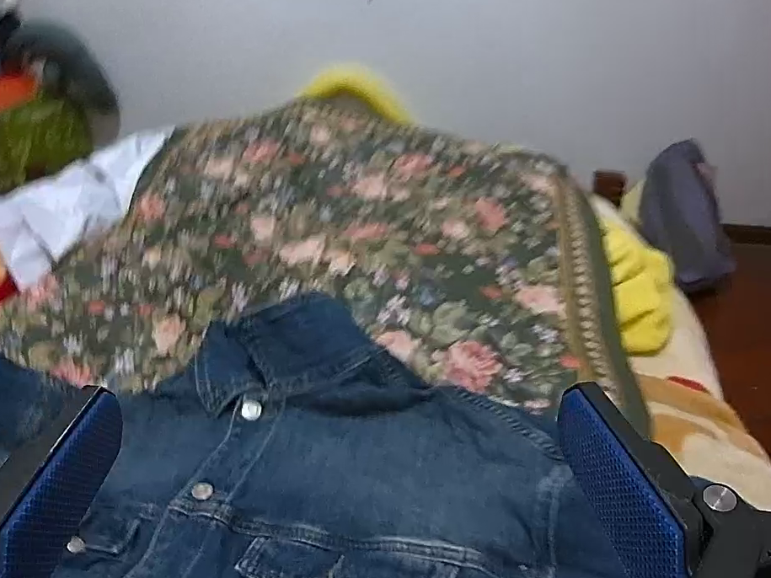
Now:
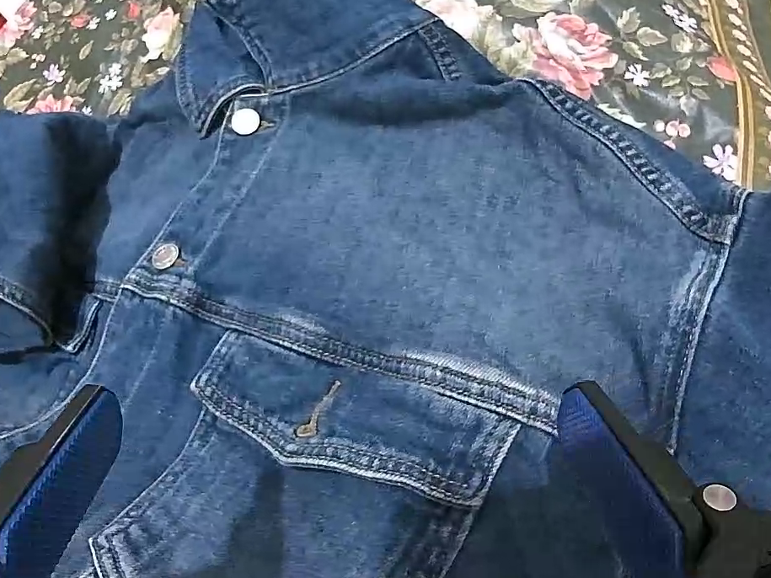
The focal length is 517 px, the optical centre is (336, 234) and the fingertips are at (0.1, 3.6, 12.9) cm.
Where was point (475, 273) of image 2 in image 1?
[419, 495]
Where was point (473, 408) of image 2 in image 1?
[428, 561]
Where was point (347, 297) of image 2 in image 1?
[339, 511]
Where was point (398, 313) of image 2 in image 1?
[374, 519]
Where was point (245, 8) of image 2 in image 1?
[257, 333]
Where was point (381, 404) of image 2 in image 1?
[371, 564]
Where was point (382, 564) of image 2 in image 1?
out of view
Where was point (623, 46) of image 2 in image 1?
[505, 358]
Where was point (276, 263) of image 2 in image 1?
[288, 496]
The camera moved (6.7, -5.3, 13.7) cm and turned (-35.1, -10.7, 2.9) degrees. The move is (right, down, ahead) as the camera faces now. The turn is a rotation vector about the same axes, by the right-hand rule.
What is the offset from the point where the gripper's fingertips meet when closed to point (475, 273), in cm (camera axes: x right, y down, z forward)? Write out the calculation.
In image 1: (419, 495)
Lens distortion: too large to triangulate
Depth by eye ≈ 20.7 cm
Right of the camera = (x − centre x) × depth ÷ focal length = (475 − 336) × 20.7 ÷ 517 = 5.6 cm
Down from the camera = (y − centre y) × depth ÷ focal length = (273 − 234) × 20.7 ÷ 517 = 1.6 cm
Offset = (right, down, depth) − fingertips = (5.6, 1.6, 20.7) − (0.1, 3.6, 12.9) = (5.5, -2.0, 7.8) cm
Between the fingers? no
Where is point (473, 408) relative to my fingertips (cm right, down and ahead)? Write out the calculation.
In image 1: (428, 561)
Lens distortion: too large to triangulate
Depth by eye ≈ 17.4 cm
Right of the camera ≈ 4.9 cm
Down from the camera ≈ 6.2 cm
Offset = (right, down, depth) − fingertips = (4.9, 6.2, 17.4) − (0.1, 3.6, 12.9) = (4.8, 2.6, 4.5) cm
Between the fingers? no
